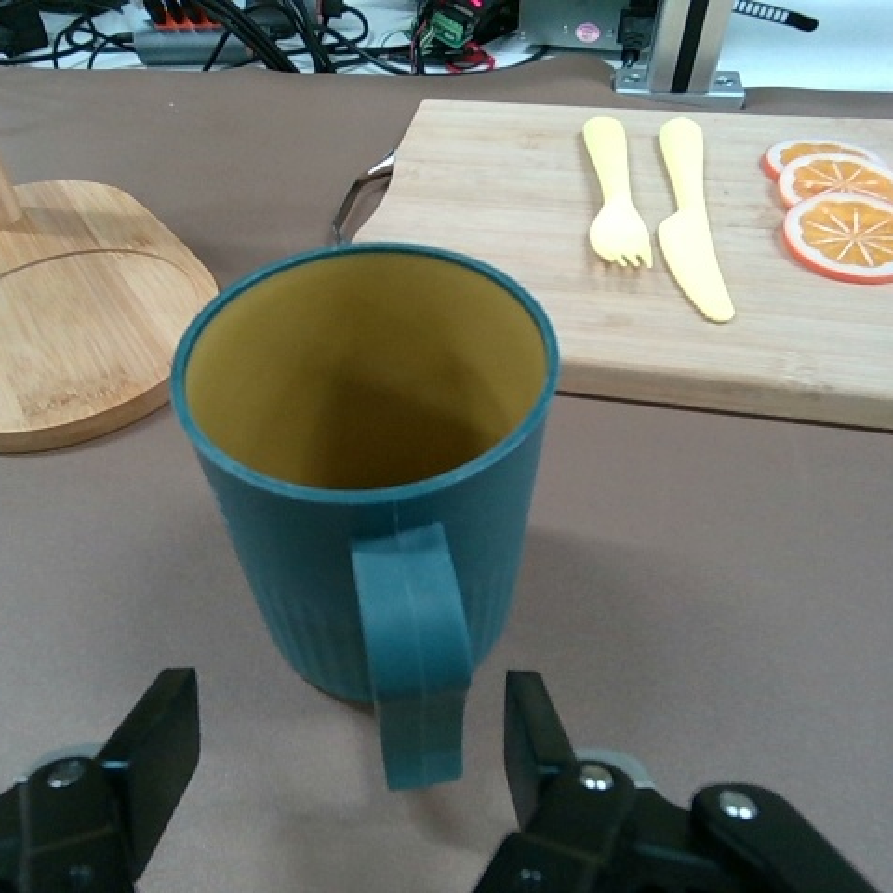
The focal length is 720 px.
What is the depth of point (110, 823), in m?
0.095
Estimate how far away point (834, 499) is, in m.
0.243
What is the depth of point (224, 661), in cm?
21.3
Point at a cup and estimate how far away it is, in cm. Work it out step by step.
Position in the image: (361, 389)
Opposite edges: (302, 676), (390, 244)
Size in pixels = √((390 - 302)² + (676 - 244)²) = 441 px
Physical size ≈ 11.4 cm
Depth = focal length · physical size / size in pixels = 720 · 11.4 / 441 = 18.6 cm
